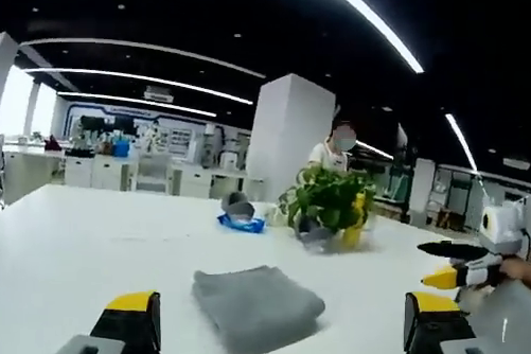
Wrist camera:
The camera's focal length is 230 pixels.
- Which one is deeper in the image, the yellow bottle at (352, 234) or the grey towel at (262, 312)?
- the yellow bottle
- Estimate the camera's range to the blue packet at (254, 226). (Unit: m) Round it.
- about 0.80 metres
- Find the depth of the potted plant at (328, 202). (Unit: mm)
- about 799 millimetres
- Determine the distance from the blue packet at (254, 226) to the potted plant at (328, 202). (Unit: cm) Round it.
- about 28 centimetres
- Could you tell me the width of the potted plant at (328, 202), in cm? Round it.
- about 37 centimetres
